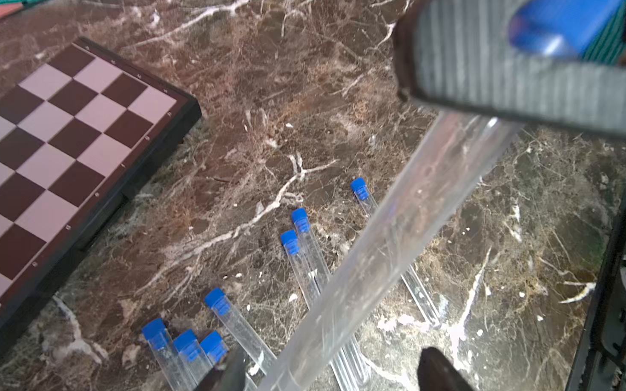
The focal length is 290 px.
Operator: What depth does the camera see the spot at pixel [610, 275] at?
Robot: Close to 30.8 cm.
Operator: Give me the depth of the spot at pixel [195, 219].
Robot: It's roughly 29.0 cm from the lens.
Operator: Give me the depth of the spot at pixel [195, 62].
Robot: Looks like 36.3 cm.
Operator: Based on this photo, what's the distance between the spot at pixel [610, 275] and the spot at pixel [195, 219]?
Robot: The distance is about 45.9 cm.
